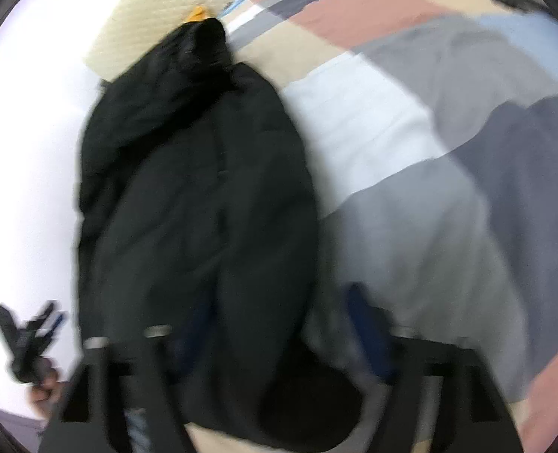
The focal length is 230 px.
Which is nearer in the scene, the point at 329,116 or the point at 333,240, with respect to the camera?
the point at 333,240

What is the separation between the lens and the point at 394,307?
0.342 feet

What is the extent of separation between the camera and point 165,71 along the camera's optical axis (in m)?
0.191

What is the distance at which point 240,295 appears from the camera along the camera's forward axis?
0.115 m

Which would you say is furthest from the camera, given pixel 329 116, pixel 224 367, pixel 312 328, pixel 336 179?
pixel 329 116

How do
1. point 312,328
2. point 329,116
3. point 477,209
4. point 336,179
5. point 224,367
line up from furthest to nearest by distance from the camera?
point 329,116 > point 336,179 > point 312,328 > point 224,367 > point 477,209

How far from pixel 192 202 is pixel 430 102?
7.65 inches

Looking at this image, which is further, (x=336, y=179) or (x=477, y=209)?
(x=336, y=179)

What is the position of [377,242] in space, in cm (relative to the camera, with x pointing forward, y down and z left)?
(12.0, 0.9, -5.5)

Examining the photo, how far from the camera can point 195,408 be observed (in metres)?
0.106

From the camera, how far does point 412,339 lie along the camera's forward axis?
0.213ft

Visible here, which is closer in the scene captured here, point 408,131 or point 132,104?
point 408,131

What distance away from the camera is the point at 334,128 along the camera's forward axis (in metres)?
0.166

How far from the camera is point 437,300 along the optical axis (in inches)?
3.58

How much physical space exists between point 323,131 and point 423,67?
111 mm

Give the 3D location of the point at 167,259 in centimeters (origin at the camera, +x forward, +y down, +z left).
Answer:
(15.5, 2.4, 8.2)

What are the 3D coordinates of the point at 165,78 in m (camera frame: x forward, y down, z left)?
(0.196, -0.168, 0.129)

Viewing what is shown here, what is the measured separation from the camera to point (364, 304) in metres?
0.092

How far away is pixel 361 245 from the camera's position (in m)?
0.126

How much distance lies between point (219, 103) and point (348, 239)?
199 millimetres

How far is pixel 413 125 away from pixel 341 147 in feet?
0.185

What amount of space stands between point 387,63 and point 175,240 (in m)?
0.234

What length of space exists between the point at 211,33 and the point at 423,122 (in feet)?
0.821
